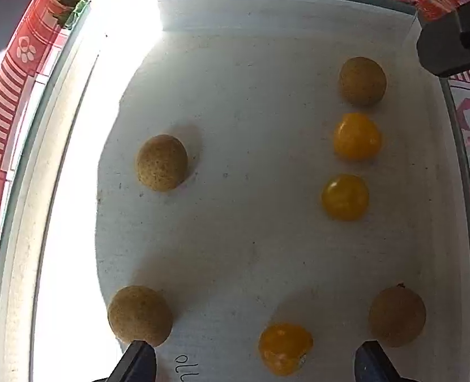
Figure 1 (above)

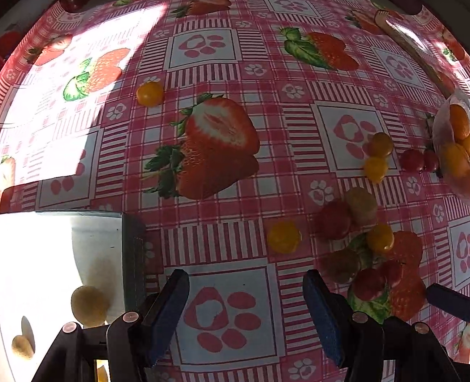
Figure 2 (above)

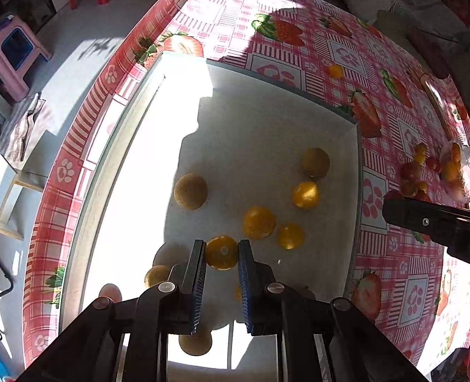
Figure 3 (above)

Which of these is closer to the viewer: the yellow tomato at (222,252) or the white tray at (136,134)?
The yellow tomato
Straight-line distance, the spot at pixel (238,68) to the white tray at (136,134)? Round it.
0.11 m
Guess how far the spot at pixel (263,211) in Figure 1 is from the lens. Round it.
0.16 m
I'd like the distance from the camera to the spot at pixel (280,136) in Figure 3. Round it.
0.20 m
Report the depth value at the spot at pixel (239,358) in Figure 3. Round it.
0.14 m
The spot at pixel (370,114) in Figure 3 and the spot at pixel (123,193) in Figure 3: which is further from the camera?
The spot at pixel (370,114) in Figure 3
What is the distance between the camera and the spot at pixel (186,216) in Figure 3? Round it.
0.16 m
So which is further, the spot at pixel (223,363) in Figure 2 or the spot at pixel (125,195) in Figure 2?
The spot at pixel (125,195) in Figure 2
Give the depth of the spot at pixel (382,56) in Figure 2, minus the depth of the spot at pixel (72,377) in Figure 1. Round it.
0.07 m
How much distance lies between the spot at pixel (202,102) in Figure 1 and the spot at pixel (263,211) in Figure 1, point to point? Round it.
0.07 m
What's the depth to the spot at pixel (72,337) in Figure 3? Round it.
0.04 m
